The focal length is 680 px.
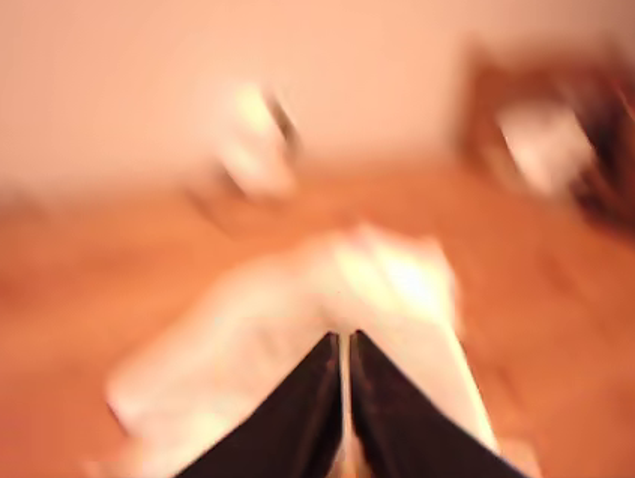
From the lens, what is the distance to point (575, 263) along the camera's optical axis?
838 millimetres

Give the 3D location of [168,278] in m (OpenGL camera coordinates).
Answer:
(-0.156, -0.042, -0.717)

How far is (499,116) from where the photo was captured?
42.92 inches

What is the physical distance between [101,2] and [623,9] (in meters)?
0.835

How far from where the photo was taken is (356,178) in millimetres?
1009

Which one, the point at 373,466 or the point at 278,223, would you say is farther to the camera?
the point at 278,223

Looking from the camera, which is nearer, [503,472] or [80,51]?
[503,472]

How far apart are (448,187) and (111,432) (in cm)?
71.2

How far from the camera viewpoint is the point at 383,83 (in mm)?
967

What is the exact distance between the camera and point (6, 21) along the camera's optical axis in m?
0.714

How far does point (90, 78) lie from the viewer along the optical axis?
77.8 centimetres

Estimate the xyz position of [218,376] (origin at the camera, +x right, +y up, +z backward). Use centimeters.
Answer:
(-8.1, -11.3, -56.3)

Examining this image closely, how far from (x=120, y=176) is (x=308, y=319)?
0.336 metres

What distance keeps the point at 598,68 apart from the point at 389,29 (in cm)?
41.8

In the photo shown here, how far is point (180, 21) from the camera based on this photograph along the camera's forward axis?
0.798 metres

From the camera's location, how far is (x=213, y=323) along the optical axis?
24.97 inches

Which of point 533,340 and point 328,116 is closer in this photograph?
point 533,340

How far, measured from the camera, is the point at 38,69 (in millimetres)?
749

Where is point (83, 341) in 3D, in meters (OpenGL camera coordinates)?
(-0.203, -0.089, -0.598)

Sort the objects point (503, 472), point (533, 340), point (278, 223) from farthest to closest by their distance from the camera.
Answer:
point (278, 223) > point (533, 340) > point (503, 472)

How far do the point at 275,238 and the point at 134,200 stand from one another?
188 millimetres

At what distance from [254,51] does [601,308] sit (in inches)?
20.18

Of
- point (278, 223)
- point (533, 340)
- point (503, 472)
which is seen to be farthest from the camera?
point (278, 223)
